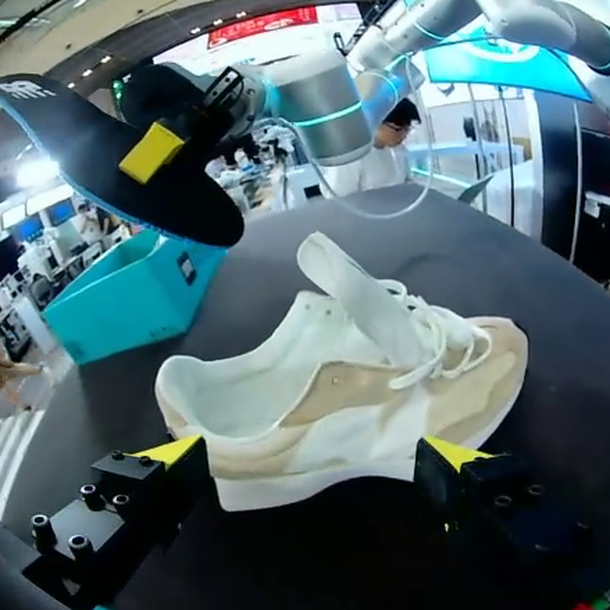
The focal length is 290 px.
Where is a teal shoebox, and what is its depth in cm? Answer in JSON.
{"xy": [136, 298], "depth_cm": 39.6}
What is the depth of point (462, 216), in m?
0.574
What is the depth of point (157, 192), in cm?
13.5
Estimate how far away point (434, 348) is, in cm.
16.5
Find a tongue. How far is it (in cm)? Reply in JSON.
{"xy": [382, 318], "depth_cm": 13.8}
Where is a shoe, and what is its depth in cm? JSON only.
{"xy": [367, 370], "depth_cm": 14.7}
